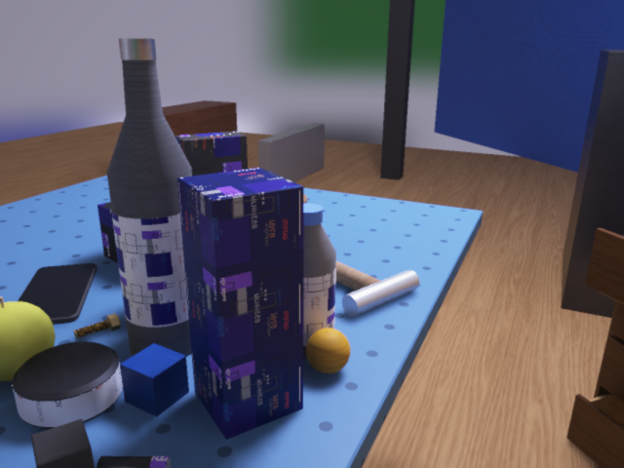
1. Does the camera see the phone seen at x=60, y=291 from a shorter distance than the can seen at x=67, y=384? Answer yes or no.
No.
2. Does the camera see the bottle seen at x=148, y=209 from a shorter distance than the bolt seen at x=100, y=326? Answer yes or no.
Yes.
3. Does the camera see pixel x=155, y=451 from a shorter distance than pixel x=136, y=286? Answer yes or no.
Yes.
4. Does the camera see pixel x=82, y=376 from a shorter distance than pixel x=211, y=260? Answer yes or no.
No.
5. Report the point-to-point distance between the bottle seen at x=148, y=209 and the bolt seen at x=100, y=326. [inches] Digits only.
7.0
